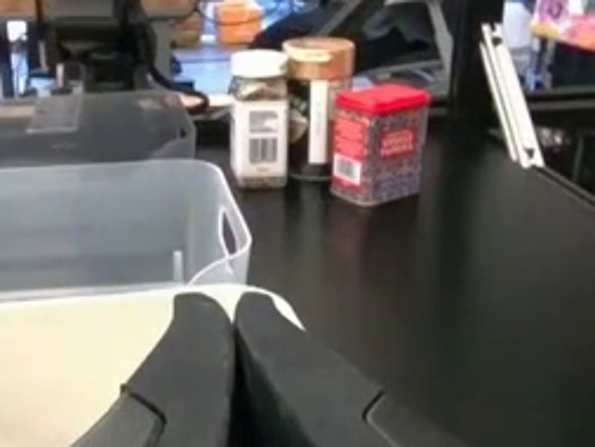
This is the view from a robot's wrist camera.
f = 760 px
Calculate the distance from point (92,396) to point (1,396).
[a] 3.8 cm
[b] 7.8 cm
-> a
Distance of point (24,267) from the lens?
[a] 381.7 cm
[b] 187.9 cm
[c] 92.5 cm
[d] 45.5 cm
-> d
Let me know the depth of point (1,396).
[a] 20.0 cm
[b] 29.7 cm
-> b
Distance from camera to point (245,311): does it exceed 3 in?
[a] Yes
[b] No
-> a
